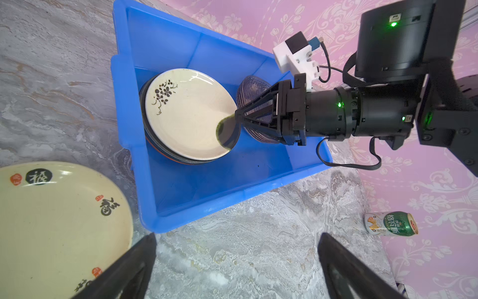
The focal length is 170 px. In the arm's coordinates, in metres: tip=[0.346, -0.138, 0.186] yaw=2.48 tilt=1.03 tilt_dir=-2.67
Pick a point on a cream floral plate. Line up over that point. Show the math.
Cream floral plate: pixel (186, 114)
Going straight down, the gripper lands at: (161, 235)
Gap right in the image ≈ 0.002 m
Gap up in the image ≈ 0.163 m
Image right, in the arm's axes = (cos(yaw), sin(yaw)) = (cos(2.48), sin(2.48)) = (-0.789, 0.614)
Image up, in the arm's axes = (-sin(yaw), cos(yaw)) = (-0.614, -0.789)
Move = gap right × image right + gap up × image up = 0.002 × (-0.789, 0.614) + 0.163 × (-0.614, -0.789) = (-0.102, -0.127) m
Goal = tip + move = (0.346, -0.138) + (-0.102, -0.127) = (0.244, -0.265) m
Distance to move = √((-0.102)² + (-0.127)²) = 0.163 m
Lined up before the move (within 0.02 m)? 0.163 ≥ 0.02, so no
